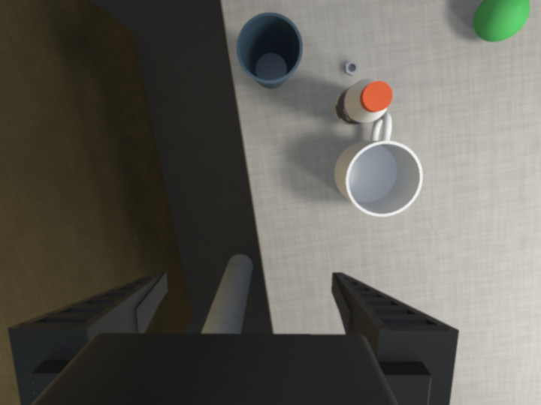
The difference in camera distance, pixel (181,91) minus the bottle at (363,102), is 722 mm.
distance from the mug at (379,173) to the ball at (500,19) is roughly 222 mm
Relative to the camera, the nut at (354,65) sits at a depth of 429 mm.
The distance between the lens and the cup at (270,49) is 414 mm.
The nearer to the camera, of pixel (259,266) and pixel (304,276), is pixel (304,276).
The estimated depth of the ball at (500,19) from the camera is 373 mm.
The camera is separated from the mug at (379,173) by 457 mm.
